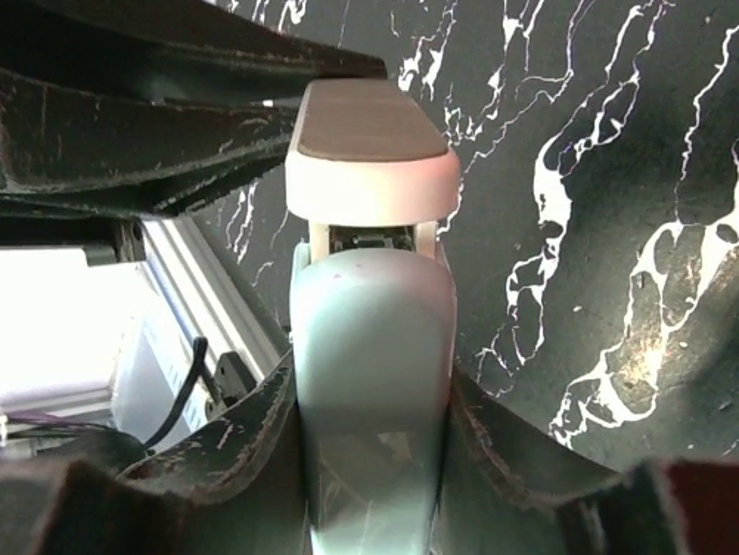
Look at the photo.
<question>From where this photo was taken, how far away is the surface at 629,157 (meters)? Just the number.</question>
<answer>0.197</answer>
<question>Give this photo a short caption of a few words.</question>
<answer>Gripper holding a pale green object</answer>
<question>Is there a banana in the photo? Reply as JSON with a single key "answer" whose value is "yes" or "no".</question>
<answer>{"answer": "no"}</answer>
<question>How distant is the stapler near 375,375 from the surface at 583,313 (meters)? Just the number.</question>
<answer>0.135</answer>
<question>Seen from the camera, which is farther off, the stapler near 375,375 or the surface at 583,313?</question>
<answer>surface at 583,313</answer>
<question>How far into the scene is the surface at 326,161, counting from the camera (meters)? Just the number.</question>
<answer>0.091</answer>
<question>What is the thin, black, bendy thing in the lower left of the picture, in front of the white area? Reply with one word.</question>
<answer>cable</answer>
